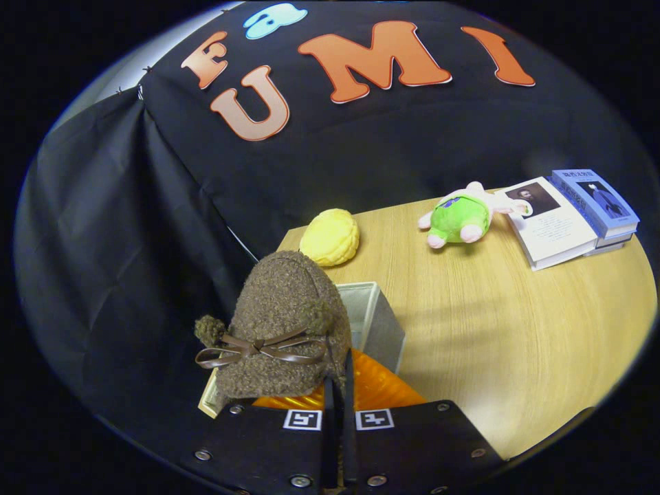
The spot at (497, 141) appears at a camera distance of 0.448 m.
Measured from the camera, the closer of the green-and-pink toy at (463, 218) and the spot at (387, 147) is the green-and-pink toy at (463, 218).
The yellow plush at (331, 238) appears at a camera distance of 0.507 m.
